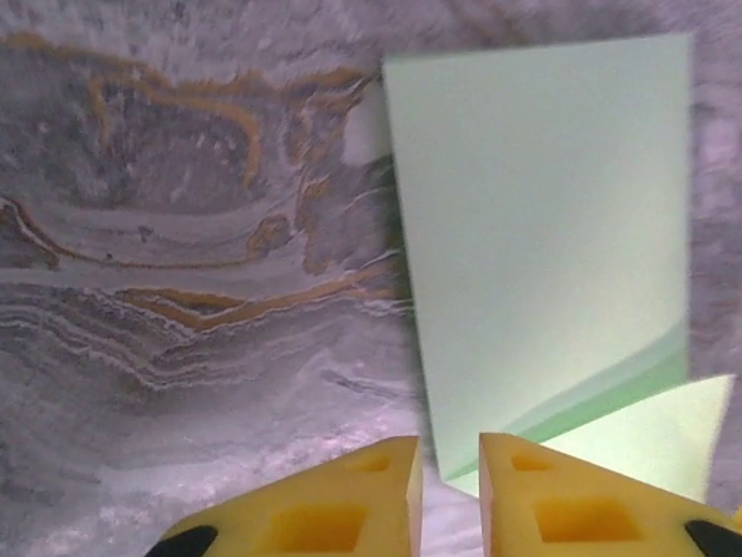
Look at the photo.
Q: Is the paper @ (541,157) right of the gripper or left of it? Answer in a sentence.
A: The answer is right.
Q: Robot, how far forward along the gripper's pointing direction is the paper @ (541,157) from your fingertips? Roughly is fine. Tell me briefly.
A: 80 millimeters or so.
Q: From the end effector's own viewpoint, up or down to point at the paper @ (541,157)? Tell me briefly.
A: In the picture, up.
